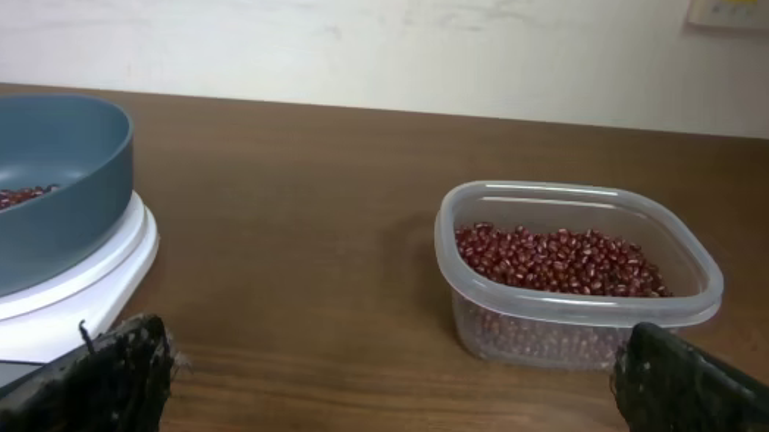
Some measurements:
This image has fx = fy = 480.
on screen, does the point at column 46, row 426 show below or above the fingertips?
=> The point at column 46, row 426 appears below the fingertips in the image.
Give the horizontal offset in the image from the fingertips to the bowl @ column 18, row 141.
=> The off-center distance of the bowl @ column 18, row 141 from the gripper centerline is 11.2 inches left.
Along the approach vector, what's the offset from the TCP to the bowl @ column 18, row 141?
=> Along the gripper's pointing direction, the bowl @ column 18, row 141 lies ahead of the fingertips by 9.9 inches.
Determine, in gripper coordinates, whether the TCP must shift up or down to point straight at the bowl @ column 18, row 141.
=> In the gripper's own frame, the vertical direction toward the bowl @ column 18, row 141 is down.
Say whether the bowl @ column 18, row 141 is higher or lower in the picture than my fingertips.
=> The bowl @ column 18, row 141 is higher in the picture.
